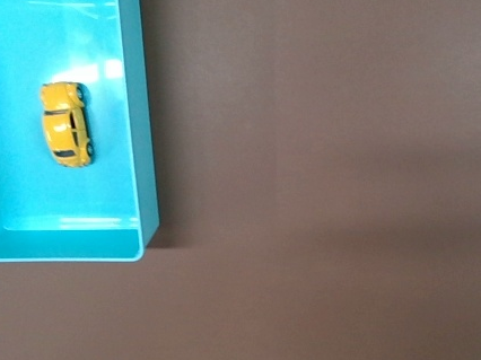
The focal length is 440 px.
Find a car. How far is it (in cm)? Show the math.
Location: (66, 140)
Edge pixels: (58, 83), (71, 166)
Size in pixels = sqrt((71 - 58)^2 + (166 - 83)^2) = 84 px
Physical size ≈ 10.2 cm
Depth = focal length * physical size / size in pixels = 440 * 10.2 / 84 = 53.4 cm
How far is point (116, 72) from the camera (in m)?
0.547
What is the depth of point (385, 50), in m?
0.531
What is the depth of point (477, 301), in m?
0.621
